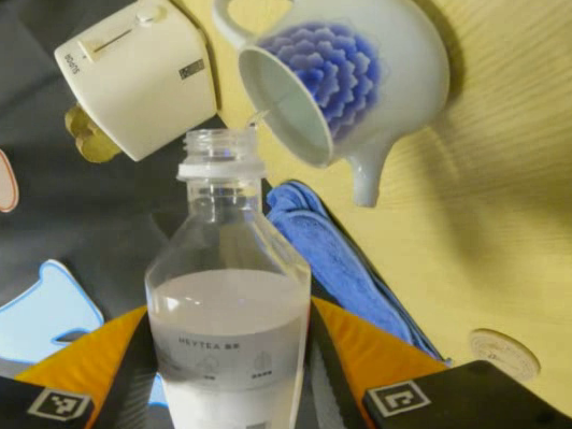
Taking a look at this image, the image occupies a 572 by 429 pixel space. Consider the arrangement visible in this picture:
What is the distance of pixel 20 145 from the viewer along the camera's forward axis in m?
0.49

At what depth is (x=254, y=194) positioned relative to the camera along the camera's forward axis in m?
0.12

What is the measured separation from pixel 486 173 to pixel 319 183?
250 mm

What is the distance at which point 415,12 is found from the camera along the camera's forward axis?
0.10 meters

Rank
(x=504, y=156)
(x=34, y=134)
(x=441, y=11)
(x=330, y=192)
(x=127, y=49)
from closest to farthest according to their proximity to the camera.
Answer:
1. (x=441, y=11)
2. (x=504, y=156)
3. (x=127, y=49)
4. (x=330, y=192)
5. (x=34, y=134)

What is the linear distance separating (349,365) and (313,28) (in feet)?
0.42

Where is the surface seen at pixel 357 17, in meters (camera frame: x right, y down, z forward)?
(0.029, -0.076, 0.101)

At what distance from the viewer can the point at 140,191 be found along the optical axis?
52.0cm

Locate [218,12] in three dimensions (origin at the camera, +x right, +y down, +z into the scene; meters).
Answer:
(-0.026, -0.100, 0.124)

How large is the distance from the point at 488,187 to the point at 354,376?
13.2cm

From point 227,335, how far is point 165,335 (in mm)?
24

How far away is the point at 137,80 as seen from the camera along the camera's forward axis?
12.33 inches

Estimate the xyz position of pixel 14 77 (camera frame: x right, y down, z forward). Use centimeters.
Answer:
(-45.1, -24.6, 39.7)

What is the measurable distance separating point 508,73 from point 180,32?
33.0 cm

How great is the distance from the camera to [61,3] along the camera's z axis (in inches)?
13.83

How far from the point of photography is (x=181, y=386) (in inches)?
4.49

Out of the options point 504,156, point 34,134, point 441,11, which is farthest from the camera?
point 34,134

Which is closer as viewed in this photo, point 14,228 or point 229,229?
point 229,229

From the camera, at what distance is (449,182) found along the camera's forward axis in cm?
19.2

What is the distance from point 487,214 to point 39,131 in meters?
0.68

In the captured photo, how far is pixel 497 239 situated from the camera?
0.19 metres

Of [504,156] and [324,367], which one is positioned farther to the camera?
[504,156]

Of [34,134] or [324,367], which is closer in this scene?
[324,367]
